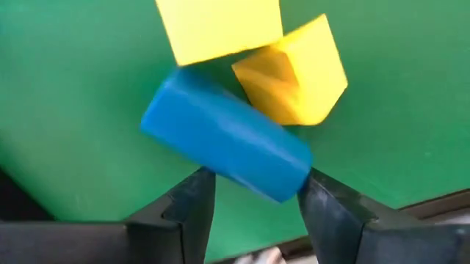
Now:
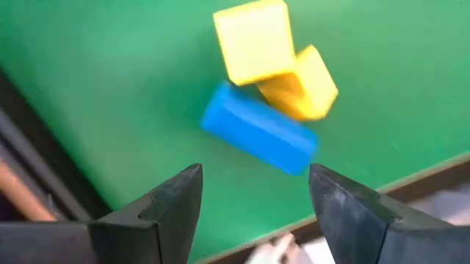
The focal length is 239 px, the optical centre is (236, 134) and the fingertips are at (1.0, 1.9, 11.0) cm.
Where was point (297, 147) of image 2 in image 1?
[281, 164]
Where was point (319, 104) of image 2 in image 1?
[320, 100]
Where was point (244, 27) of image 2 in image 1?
out of view
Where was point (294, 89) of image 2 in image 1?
[282, 73]
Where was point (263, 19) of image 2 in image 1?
out of view
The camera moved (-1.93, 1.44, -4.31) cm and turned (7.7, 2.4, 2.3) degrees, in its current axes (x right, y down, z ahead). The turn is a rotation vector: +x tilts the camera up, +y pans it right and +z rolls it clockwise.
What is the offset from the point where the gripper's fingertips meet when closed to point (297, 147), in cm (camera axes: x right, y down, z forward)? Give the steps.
Same point in image 1: (281, 164)
Lens distortion: small
With the camera's turn undone = (281, 164) rotated by (-7.7, -2.4, -2.3) degrees = (274, 195)
Shift in y = 195 - 147 = 48 px
Pixels from centre = 195 - 134 = 61 px
Depth = (focal length · move down - pixels from centre · move ahead) / shift = (239 · 1.44 - 61 · (-4.31)) / 48 = (344.16 - (-262.91)) / 48 = 607.07 / 48 = 12.6 cm
Right of the camera = (x - centre x) · depth / focal length = (297 - 236) · 12.6 / 239 = 3.2 cm
Down from the camera = (y - centre y) · depth / focal length = (147 - 134) · 12.6 / 239 = 0.7 cm
Offset = (right, down, depth) - fingertips = (3.2, 0.7, 12.6) - (1.0, 1.9, 11.0) = (2.2, -1.2, 1.6) cm
Between the fingers? no
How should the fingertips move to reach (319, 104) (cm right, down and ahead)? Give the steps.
Same point in image 1: (320, 100)
Lens distortion: small
With the camera's turn undone = (320, 100) rotated by (-7.7, -2.4, -2.3) degrees = (307, 130)
Shift in y = 130 - 104 = 26 px
Pixels from centre = 130 - 134 = -4 px
Depth = (focal length · move down - pixels from centre · move ahead) / shift = (239 · 1.44 - (-4) · (-4.31)) / 26 = (344.16 - 17.24) / 26 = 326.92 / 26 = 12.6 cm
Right of the camera = (x - centre x) · depth / focal length = (319 - 236) · 12.6 / 239 = 4.4 cm
Down from the camera = (y - centre y) · depth / focal length = (104 - 134) · 12.6 / 239 = -1.6 cm
Offset = (right, down, depth) - fingertips = (4.4, -1.6, 12.6) - (1.0, 1.9, 11.0) = (3.4, -3.5, 1.6) cm
Between the fingers? no
